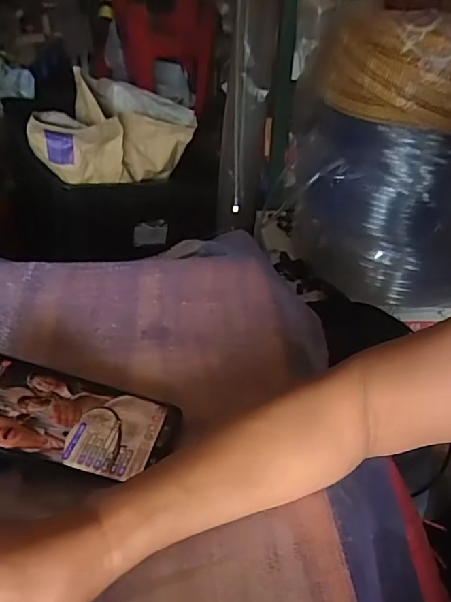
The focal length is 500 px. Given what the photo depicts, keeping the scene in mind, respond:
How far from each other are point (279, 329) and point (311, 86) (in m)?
0.608

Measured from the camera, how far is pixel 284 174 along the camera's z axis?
117.1 centimetres

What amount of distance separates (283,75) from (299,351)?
2.857 feet

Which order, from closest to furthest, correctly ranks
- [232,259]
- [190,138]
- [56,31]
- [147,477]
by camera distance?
1. [147,477]
2. [232,259]
3. [190,138]
4. [56,31]

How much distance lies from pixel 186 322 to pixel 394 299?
1.793 feet

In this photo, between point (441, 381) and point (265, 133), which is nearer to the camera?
point (441, 381)

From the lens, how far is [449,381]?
288mm

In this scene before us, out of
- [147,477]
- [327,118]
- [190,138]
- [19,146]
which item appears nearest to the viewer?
[147,477]

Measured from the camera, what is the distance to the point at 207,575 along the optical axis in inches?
11.11

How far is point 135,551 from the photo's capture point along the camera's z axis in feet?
0.806

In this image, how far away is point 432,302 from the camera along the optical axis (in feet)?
3.042

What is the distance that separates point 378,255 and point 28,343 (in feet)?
2.069

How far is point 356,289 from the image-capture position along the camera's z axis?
933 millimetres

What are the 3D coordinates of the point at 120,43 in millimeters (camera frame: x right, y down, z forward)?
(-423, -1042, 2344)

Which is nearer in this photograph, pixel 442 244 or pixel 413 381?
pixel 413 381

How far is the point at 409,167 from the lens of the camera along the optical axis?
0.804m

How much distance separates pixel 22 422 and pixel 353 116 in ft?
2.218

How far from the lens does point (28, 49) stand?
5.916 feet

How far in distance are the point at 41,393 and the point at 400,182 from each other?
2.169ft

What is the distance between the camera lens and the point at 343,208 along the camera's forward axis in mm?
883

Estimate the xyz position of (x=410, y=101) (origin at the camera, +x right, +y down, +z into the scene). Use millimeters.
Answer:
(265, -277, 744)

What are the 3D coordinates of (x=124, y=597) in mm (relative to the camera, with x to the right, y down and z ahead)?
(-58, 170, 273)

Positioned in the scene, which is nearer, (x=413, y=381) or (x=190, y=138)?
(x=413, y=381)
